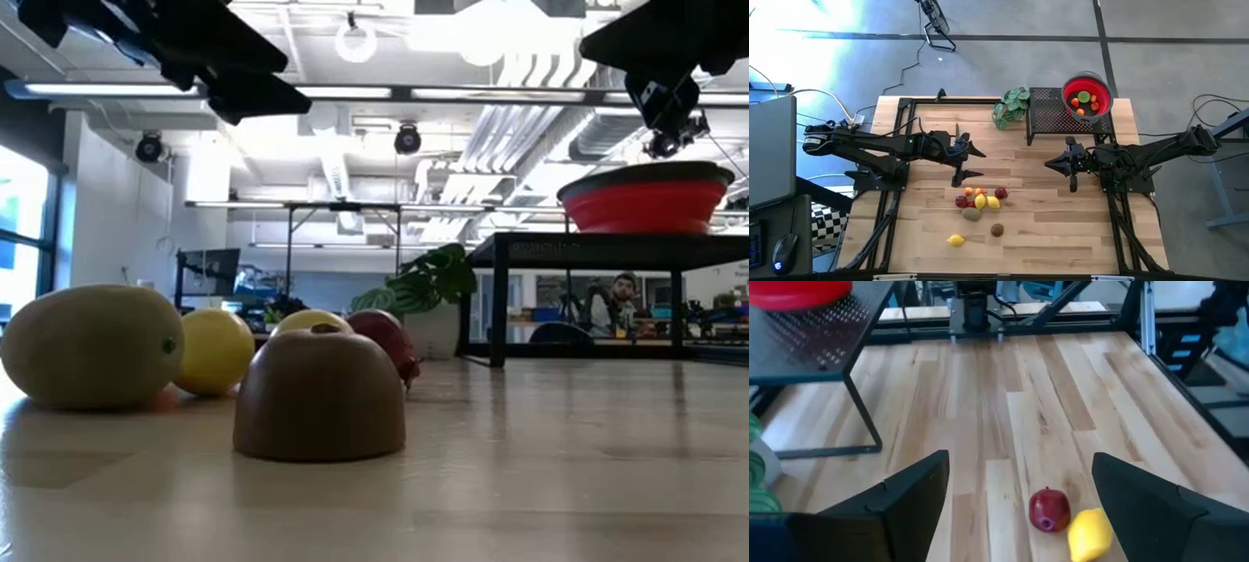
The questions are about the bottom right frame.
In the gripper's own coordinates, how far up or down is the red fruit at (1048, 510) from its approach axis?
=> 12.0 cm down
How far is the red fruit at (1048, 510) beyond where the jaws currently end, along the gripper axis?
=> 12.2 cm
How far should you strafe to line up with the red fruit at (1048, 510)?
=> 4.0 cm to the right
